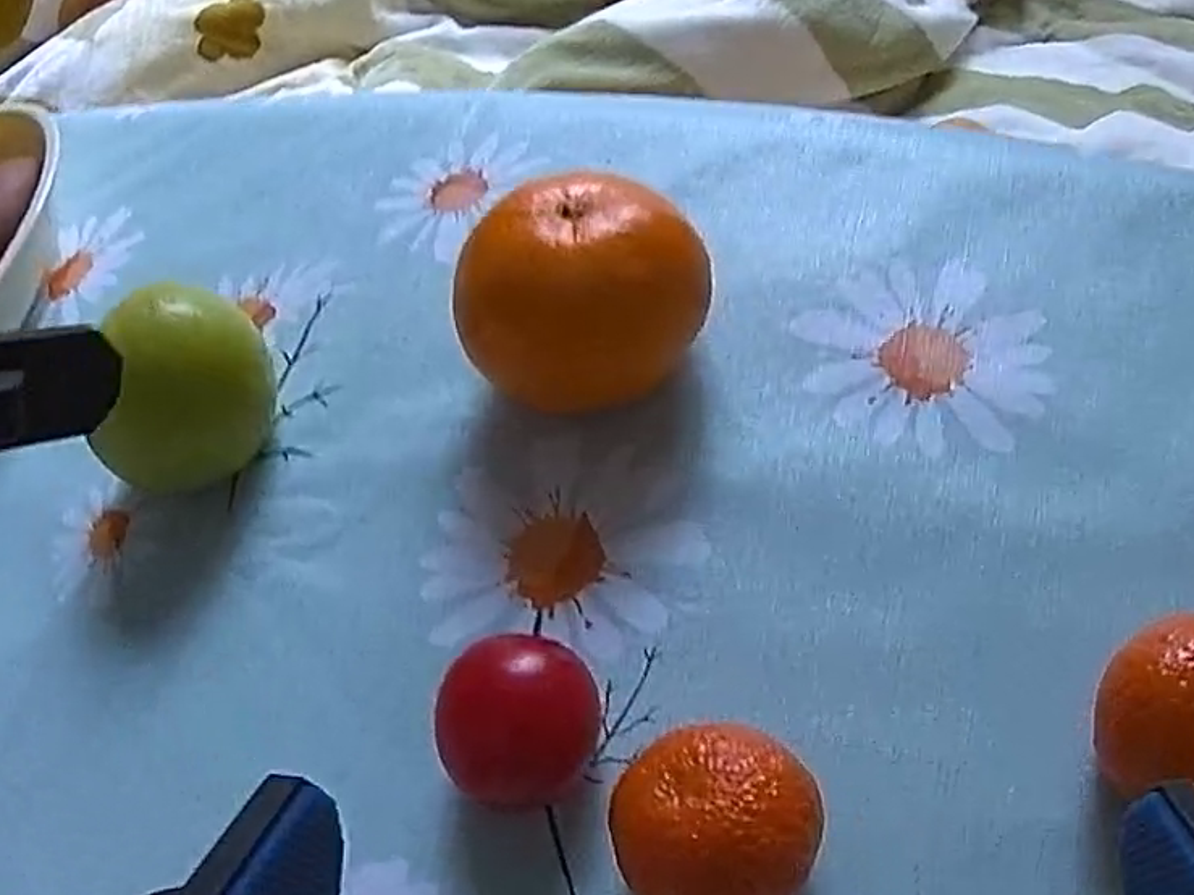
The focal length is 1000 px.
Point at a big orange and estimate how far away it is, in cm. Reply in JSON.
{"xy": [580, 286], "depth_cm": 19.8}
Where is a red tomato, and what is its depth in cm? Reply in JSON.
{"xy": [519, 710], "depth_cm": 17.0}
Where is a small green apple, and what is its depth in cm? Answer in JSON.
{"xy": [186, 417], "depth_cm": 20.7}
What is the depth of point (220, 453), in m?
0.218
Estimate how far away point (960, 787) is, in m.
0.180
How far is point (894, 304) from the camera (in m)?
0.240
